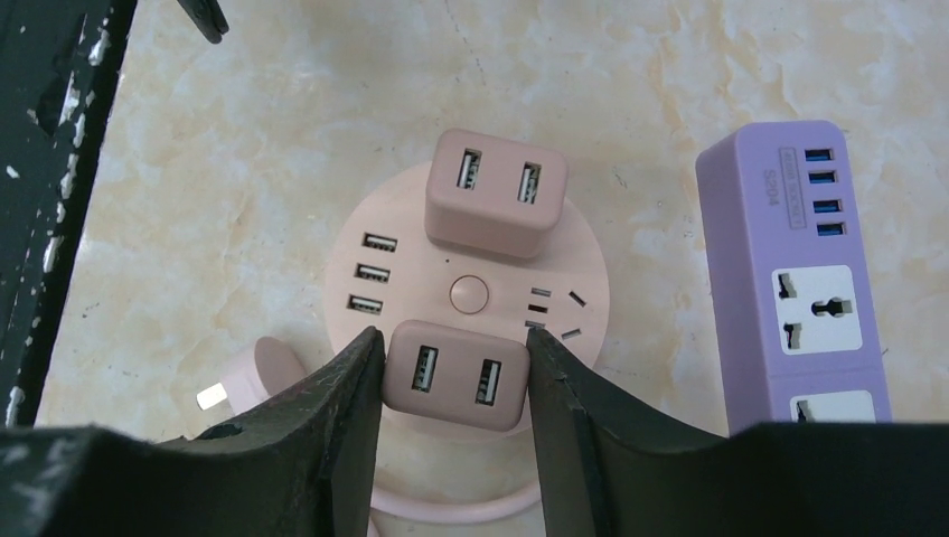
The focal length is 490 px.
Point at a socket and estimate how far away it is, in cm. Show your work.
Pixel: (796, 321)
Edge pixels: (771, 123), (806, 396)
Span in the image = sqrt((806 - 771)^2 + (396 - 123)^2) = 275 px
Real span: about 11.0 cm
Distance from the camera = focal length * real span / span in the image = 490 * 11.0 / 275 = 19.6 cm
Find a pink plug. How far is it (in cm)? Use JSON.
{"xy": [265, 369], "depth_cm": 17.5}
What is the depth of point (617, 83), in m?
0.228
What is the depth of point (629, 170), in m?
0.223
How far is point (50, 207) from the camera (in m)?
0.202
